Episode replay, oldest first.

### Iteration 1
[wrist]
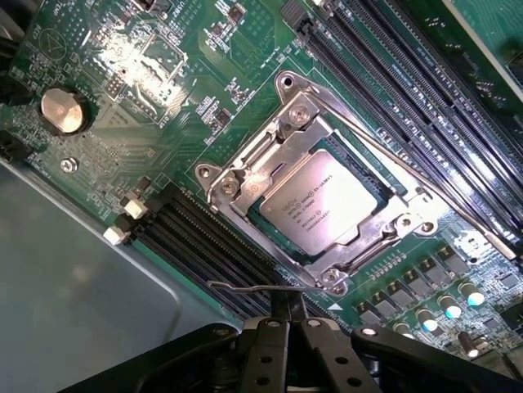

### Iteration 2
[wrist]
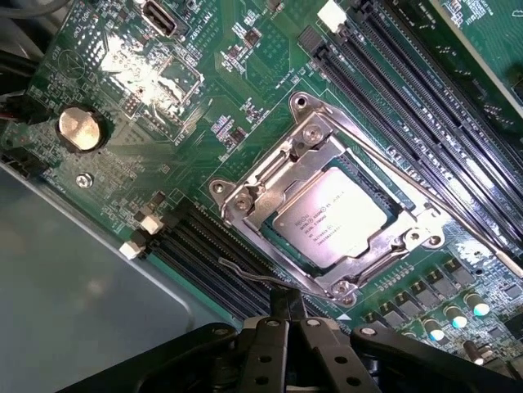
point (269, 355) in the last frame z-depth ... 3 in.
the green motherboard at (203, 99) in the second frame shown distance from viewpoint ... 6 in.
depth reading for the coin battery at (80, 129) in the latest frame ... 6 in.
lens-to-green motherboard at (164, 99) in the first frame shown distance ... 6 in.
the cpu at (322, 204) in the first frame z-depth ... 6 in.
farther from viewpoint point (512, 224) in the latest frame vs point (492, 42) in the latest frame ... Point (512, 224) in the latest frame.
